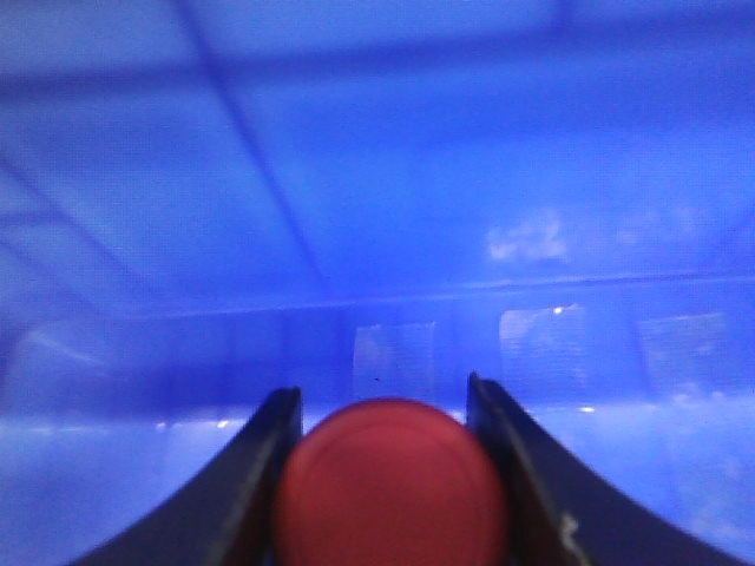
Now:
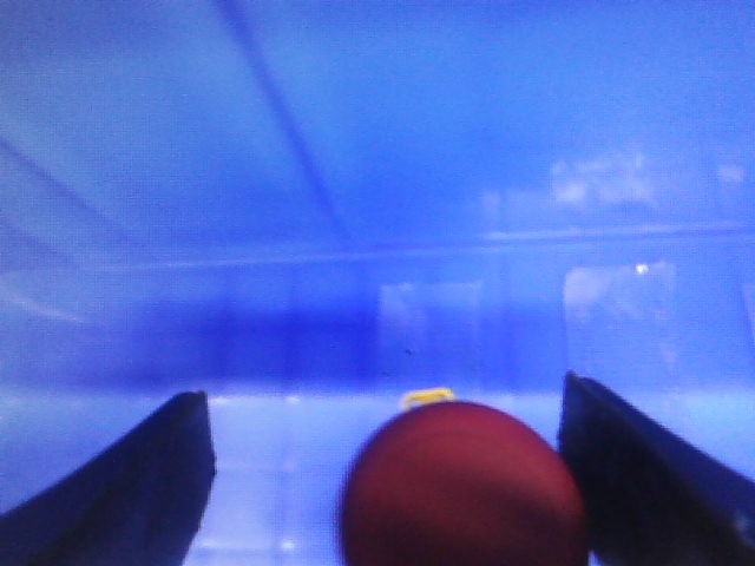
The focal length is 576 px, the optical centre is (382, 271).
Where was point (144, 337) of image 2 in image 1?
[161, 374]
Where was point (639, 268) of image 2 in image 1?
[557, 310]
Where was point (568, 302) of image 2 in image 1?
[502, 337]
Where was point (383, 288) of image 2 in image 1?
[359, 329]
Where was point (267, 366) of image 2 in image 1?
[263, 394]
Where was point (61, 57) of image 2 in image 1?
[133, 168]
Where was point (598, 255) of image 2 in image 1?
[525, 300]
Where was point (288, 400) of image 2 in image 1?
hidden
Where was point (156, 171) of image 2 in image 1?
[186, 241]
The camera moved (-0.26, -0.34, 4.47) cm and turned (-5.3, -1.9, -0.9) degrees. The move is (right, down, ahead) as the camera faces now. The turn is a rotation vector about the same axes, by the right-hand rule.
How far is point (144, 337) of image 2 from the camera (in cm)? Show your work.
Same point in image 1: (161, 374)
Lens distortion: small
Corrected for the turn = (161, 374) rotated by (5.3, 1.9, 0.9) degrees = (184, 316)
Disparity in x = 184 - 144 = 40 px
Pixels from centre = 184 - 382 = -198 px
Depth = (focal length * move right - pixels from centre * move ahead) / disparity = (576 * (-0.26) - (-198) * 4.47) / 40 = (-149.76 - (-885.06)) / 40 = 735.3 / 40 = 18.4 cm
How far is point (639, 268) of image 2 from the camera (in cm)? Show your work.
Same point in image 1: (557, 310)
Lens distortion: small
Corrected for the turn = (557, 310) rotated by (5.3, 1.9, 0.9) degrees = (577, 260)
Disparity in x = 577 - 639 = -62 px
Pixels from centre = 577 - 382 = 195 px
Depth = (focal length * move right - pixels from centre * move ahead) / disparity = (576 * (-0.26) - 195 * 4.47) / (-62) = (-149.76 - 871.65) / (-62) = -1021.41 / (-62) = 16.5 cm
